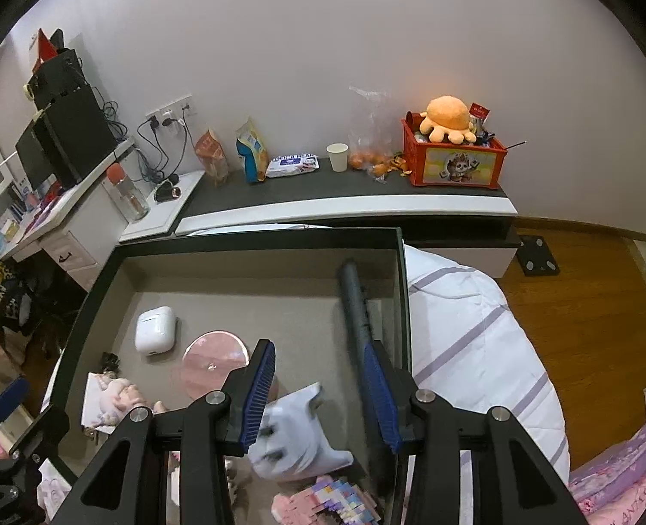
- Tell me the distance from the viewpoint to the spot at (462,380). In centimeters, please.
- 15.2 centimeters
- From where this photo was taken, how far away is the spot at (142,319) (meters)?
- 0.197 meters
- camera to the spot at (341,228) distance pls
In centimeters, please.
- 18.5 centimeters
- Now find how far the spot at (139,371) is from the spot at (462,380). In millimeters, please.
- 267 millimeters
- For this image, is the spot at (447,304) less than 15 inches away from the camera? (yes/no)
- Yes
